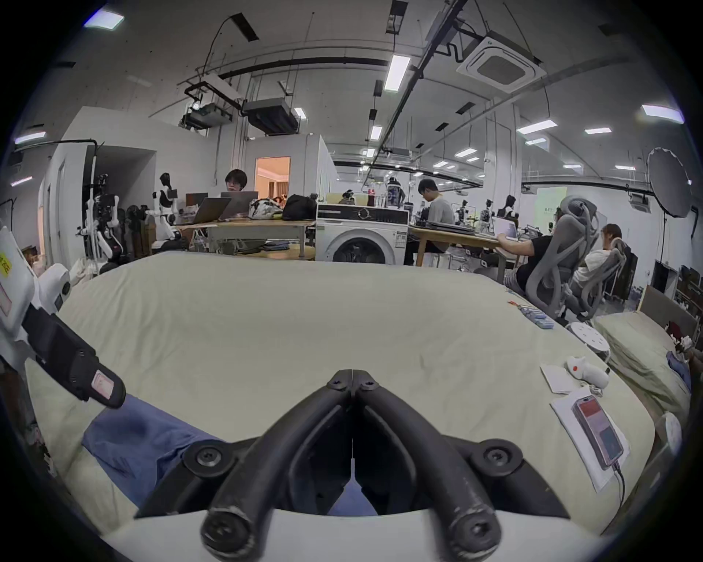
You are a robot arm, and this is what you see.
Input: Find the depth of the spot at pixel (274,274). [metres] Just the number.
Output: 0.77
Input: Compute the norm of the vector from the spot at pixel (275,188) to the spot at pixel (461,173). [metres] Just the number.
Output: 7.09
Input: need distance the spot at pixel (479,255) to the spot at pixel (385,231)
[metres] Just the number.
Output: 4.02
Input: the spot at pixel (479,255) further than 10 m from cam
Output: no
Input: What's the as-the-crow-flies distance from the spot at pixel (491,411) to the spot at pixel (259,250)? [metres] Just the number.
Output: 1.95
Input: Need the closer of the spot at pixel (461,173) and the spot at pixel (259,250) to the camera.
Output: spot at pixel (259,250)
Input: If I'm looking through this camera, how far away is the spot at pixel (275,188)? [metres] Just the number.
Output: 6.18
